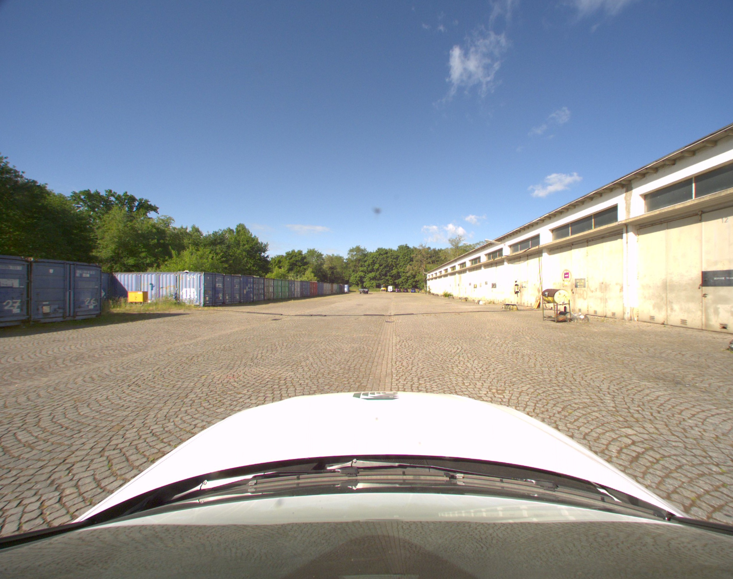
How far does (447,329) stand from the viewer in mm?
10047

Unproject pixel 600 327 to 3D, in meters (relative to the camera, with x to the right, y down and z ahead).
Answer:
(7.82, 1.33, 9.39)

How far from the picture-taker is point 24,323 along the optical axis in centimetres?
1028

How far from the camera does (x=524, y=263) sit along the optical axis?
2000cm

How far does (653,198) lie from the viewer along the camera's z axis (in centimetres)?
1058

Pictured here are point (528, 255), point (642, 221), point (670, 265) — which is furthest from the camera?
point (528, 255)

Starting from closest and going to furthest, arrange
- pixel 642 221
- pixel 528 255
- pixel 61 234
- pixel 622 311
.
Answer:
pixel 642 221
pixel 622 311
pixel 528 255
pixel 61 234

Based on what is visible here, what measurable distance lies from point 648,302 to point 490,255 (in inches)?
677

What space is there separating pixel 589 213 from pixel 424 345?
11.9 metres

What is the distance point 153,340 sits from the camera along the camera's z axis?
8435mm

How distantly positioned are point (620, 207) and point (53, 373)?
1806 centimetres

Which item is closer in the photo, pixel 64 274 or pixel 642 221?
pixel 642 221

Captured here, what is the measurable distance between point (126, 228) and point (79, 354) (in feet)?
138

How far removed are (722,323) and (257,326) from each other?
1544 cm

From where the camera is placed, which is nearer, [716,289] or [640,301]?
[716,289]

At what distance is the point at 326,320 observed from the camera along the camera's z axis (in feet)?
44.3

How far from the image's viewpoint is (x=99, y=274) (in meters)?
12.9

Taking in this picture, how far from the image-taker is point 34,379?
485 cm

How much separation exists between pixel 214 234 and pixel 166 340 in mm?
51547

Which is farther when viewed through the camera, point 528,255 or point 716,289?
point 528,255

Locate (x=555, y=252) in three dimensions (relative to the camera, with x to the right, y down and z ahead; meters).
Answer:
(10.78, -2.06, 16.10)

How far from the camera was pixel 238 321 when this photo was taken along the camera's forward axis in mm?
13219

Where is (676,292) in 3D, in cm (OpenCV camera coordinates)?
(1019, 15, 918)
